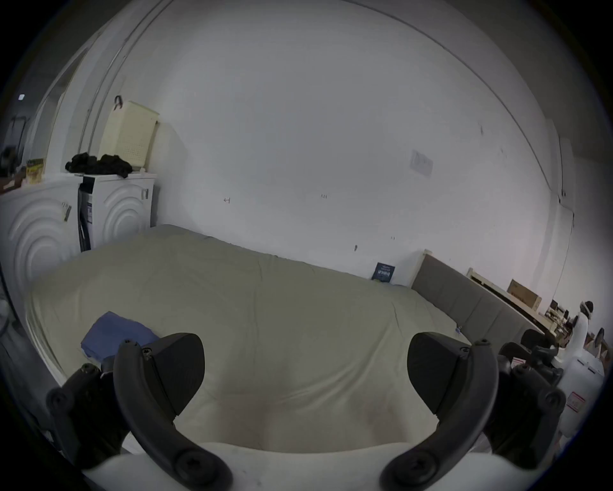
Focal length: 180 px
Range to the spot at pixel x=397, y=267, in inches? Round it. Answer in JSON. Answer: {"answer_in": 54}
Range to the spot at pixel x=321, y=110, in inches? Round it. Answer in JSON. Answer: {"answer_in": 40}
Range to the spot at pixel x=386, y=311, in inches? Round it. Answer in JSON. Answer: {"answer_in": 33}
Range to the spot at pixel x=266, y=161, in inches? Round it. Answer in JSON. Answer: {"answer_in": 44}
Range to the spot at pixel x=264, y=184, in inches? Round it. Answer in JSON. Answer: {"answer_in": 45}
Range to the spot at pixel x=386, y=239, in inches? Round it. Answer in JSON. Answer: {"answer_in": 51}
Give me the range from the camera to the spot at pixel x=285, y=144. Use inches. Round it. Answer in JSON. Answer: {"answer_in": 43}
